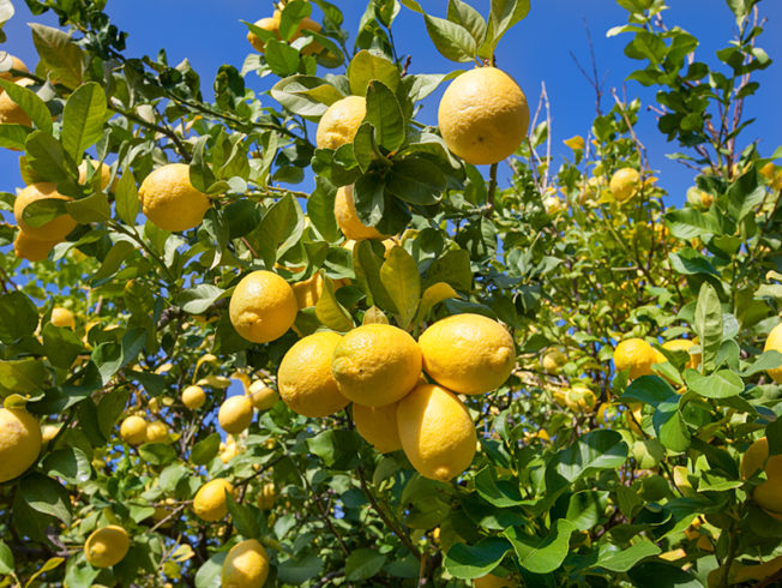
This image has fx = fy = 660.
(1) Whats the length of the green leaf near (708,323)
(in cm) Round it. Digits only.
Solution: 8
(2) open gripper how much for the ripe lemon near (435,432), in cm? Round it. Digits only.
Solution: 6
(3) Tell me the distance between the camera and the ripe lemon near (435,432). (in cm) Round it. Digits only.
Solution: 52
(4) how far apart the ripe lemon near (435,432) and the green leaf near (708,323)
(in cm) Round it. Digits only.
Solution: 31
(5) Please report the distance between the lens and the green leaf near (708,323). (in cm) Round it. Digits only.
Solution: 64
